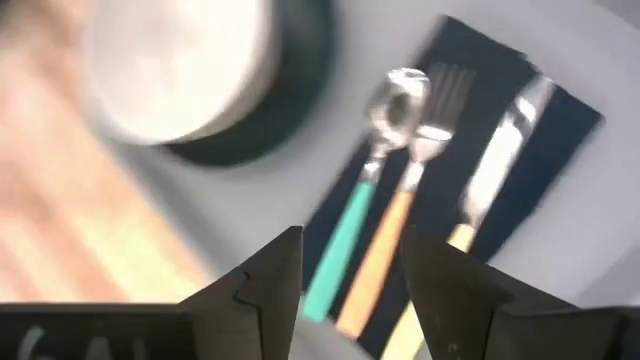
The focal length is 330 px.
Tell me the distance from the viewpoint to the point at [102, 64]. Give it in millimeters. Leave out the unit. 227
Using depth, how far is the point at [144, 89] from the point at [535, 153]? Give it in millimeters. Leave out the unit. 257
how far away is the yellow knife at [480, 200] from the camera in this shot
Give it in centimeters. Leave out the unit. 21.0
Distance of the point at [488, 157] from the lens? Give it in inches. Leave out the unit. 8.3
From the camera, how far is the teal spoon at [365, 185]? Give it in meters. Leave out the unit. 0.237
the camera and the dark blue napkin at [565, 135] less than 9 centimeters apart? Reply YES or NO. NO
